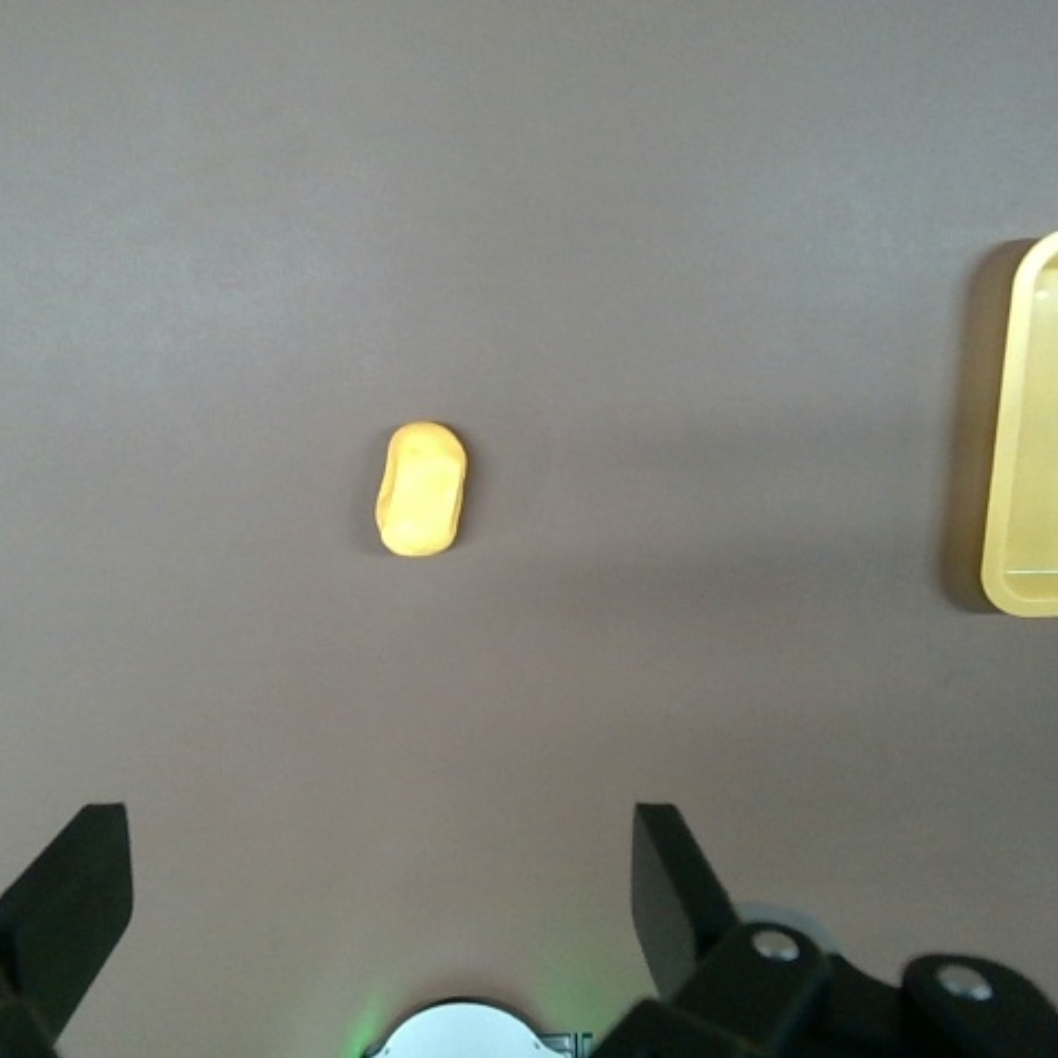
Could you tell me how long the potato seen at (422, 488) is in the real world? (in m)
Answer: 0.093 m
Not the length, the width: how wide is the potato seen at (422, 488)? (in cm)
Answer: 5.8 cm
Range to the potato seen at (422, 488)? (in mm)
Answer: 580 mm
